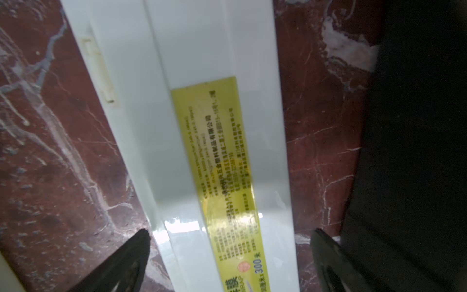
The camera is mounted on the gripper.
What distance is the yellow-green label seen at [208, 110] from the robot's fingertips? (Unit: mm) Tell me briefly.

Looks like 69 mm.

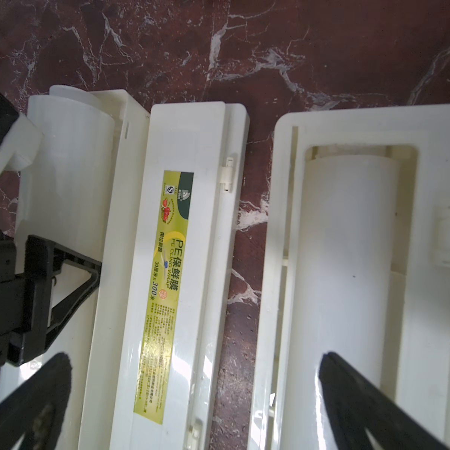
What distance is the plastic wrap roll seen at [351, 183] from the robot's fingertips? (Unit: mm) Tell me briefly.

Looks like 127 mm.

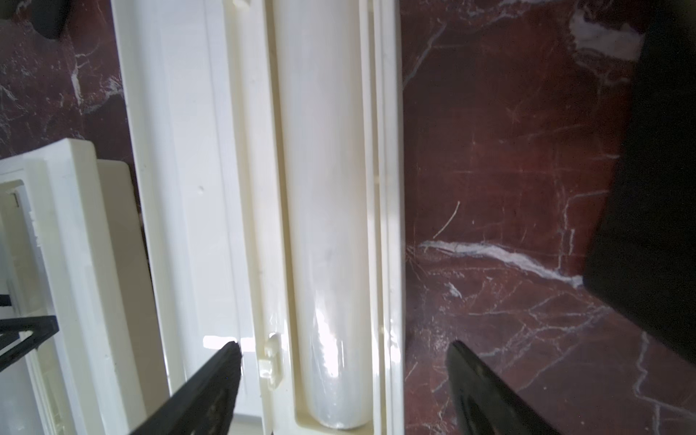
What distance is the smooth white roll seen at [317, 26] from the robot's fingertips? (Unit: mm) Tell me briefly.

Looks like 134 mm.

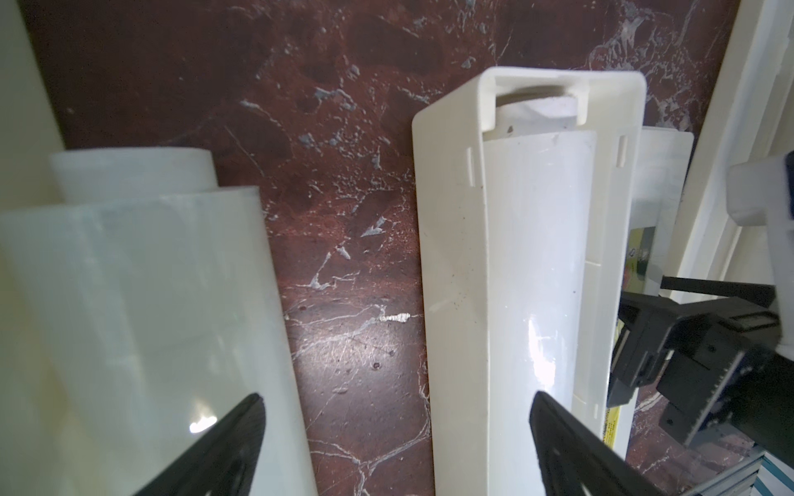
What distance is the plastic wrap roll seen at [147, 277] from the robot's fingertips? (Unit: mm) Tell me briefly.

Looks like 84 mm.

